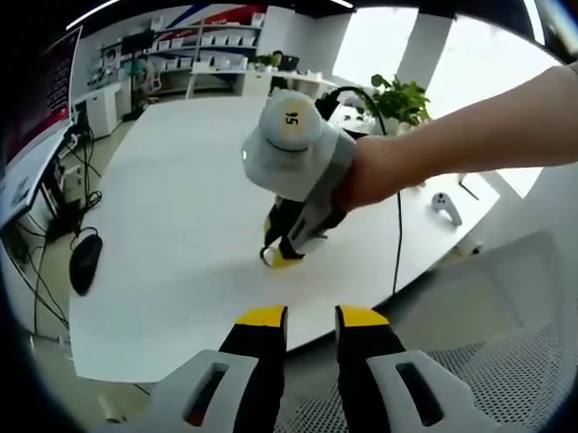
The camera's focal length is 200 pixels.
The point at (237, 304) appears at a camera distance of 245 mm.
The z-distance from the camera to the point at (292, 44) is 3659 mm.
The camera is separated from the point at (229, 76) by 3821 mm.
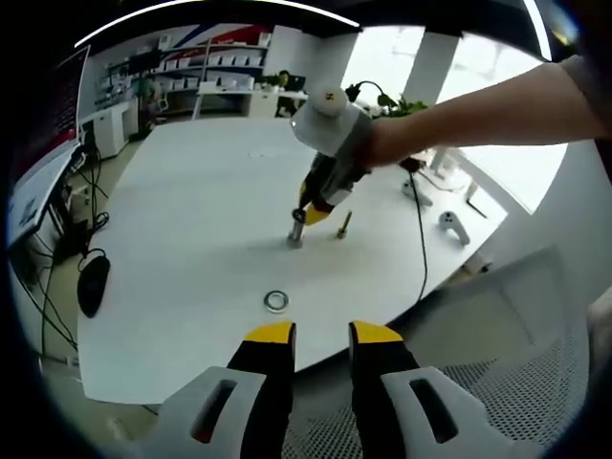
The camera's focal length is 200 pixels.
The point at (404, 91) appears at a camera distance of 2316 mm.
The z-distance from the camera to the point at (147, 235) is 282 mm.
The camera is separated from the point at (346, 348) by 246 mm.
